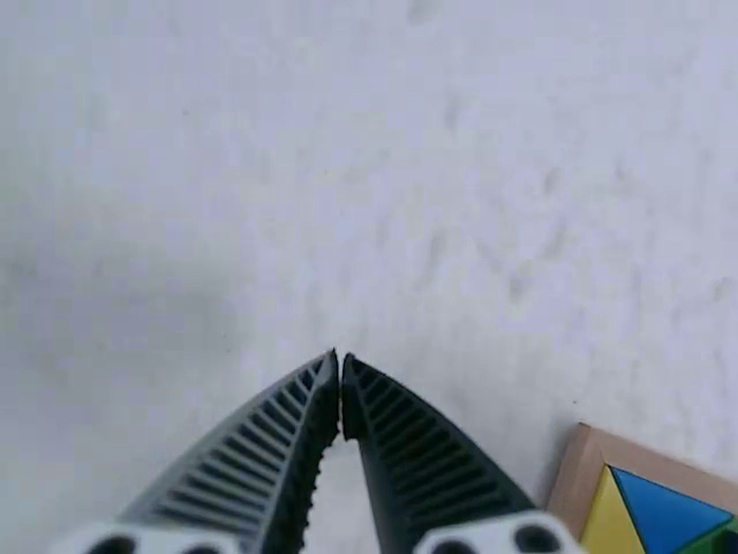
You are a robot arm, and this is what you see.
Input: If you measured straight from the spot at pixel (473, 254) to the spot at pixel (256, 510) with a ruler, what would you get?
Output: They're about 12.0 centimeters apart.
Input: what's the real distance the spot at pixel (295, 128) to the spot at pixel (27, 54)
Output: Close to 8.8 centimeters.
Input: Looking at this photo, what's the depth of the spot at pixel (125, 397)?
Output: It's 16.0 centimeters away.
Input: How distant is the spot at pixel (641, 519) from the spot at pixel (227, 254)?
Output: I'd say 16.0 centimeters.
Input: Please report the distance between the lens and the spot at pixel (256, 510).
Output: Estimated at 8.2 centimeters.
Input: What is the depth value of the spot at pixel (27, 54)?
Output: 16.6 centimeters, roughly.
